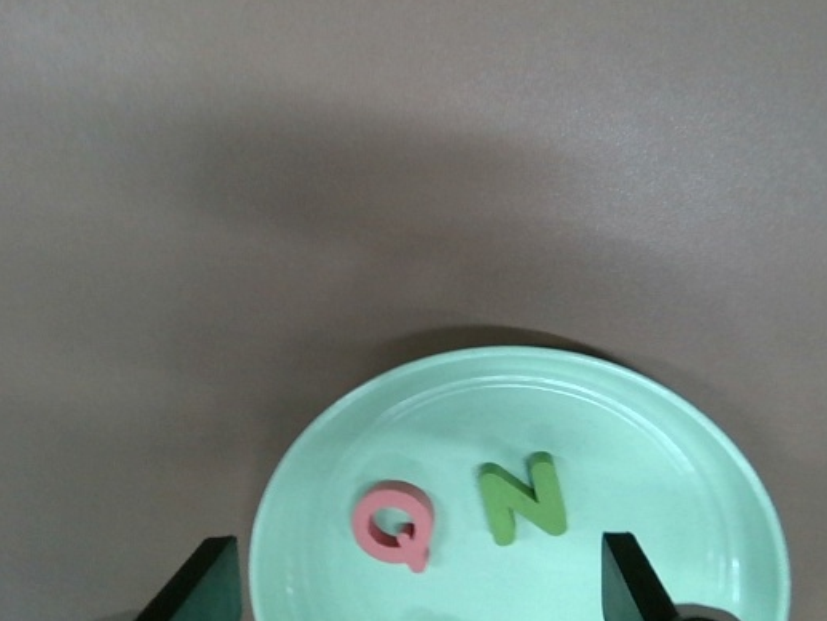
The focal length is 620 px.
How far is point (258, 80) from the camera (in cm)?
21.5
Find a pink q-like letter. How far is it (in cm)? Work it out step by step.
Position in the image: (405, 548)
Endpoints: (356, 509), (430, 534)
Span in pixels = sqrt((430 - 356)^2 + (534 - 509)^2) = 78 px
Actual span ≈ 3.1 cm
Depth = focal length * actual span / span in pixels = 620 * 3.1 / 78 = 24.6 cm
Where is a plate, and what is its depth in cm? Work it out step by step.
Position in the image: (643, 464)
Endpoints: (251, 545), (767, 499)
Span in pixels = sqrt((767 - 251)^2 + (545 - 499)^2) = 518 px
Actual span ≈ 18.6 cm
Depth = focal length * actual span / span in pixels = 620 * 18.6 / 518 = 22.3 cm
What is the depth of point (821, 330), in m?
0.219
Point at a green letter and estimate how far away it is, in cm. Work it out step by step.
Position in the image: (506, 493)
Endpoints: (485, 507), (560, 491)
Span in pixels = sqrt((560 - 485)^2 + (507 - 491)^2) = 77 px
Actual span ≈ 2.9 cm
Depth = focal length * actual span / span in pixels = 620 * 2.9 / 77 = 23.4 cm
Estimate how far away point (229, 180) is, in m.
0.225
